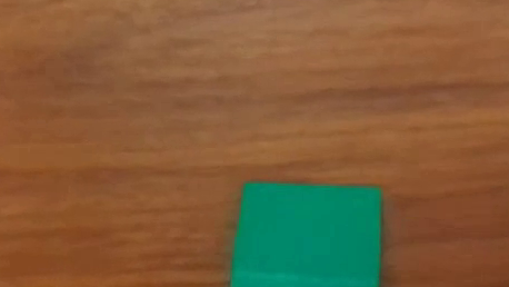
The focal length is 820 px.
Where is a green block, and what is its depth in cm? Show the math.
Location: (305, 281)
Edges: (232, 270), (379, 278)
Apparent span = √((379 - 232)² + (278 - 270)²) = 147 px
Physical span ≈ 3.1 cm
Depth = focal length · physical span / apparent span = 820 · 3.1 / 147 = 17.3 cm
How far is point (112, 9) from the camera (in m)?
0.194
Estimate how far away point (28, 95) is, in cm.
20.0
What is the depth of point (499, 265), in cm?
18.8
